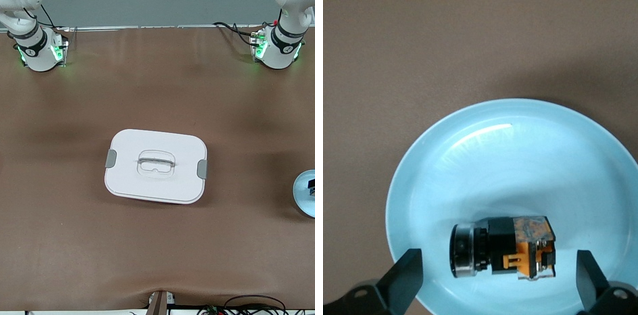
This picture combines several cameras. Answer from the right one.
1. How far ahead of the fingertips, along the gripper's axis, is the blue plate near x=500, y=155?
Around 24 millimeters forward.
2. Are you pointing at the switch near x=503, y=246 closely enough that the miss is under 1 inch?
yes
